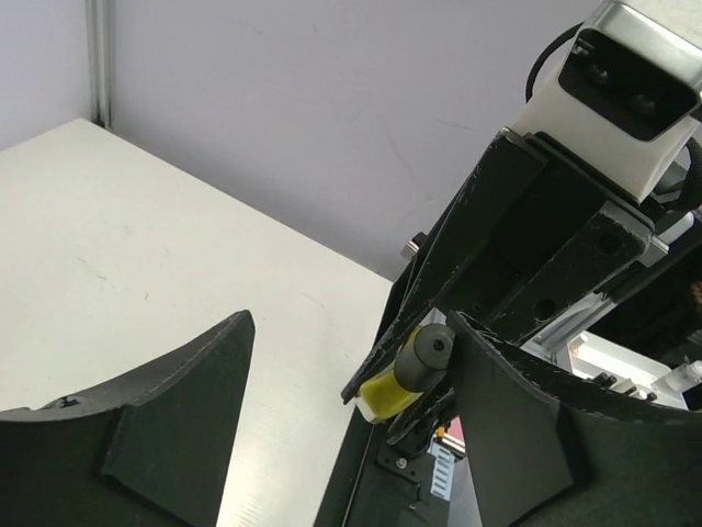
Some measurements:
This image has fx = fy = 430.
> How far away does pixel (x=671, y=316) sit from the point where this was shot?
173.2 centimetres
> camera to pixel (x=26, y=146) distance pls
72.5 centimetres
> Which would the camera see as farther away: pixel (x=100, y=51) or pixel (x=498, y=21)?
pixel (x=100, y=51)
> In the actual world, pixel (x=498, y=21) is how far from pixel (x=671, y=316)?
167.5 centimetres
